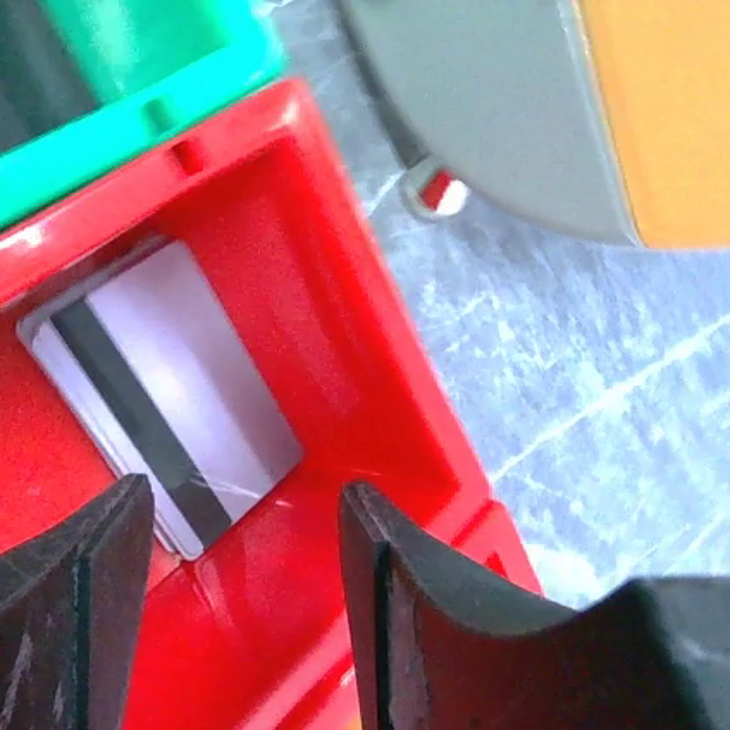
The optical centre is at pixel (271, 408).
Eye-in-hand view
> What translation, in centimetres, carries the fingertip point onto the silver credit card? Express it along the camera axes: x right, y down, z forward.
(-3.0, -2.3, 6.0)
